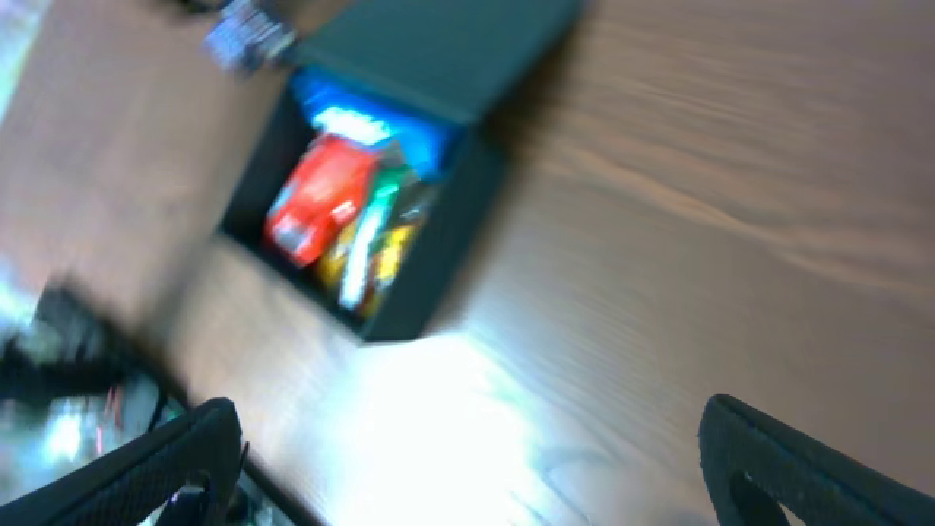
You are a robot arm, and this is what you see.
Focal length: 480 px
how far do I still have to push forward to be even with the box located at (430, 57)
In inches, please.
About 13.2 in.
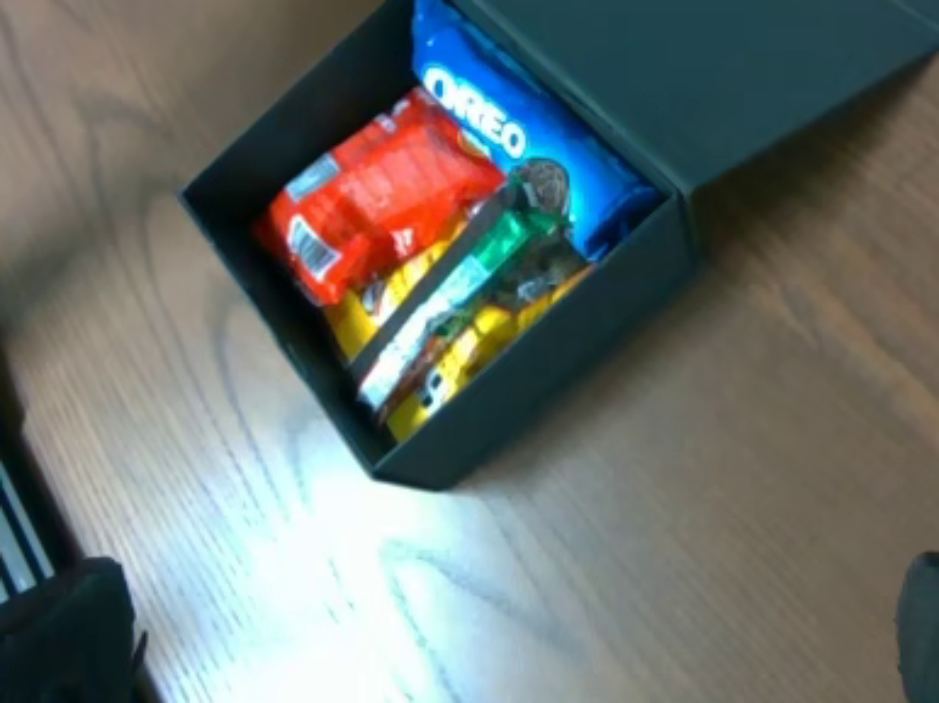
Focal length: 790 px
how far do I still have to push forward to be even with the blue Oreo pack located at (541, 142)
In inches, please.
About 11.5 in.
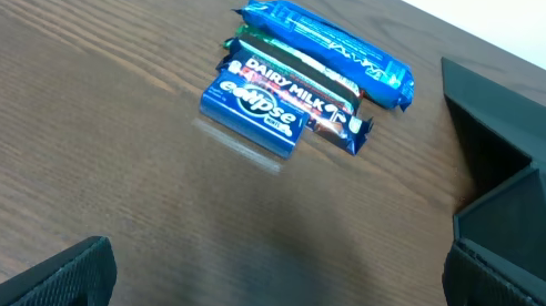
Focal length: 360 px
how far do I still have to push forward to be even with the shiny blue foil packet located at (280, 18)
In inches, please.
About 10.7 in.
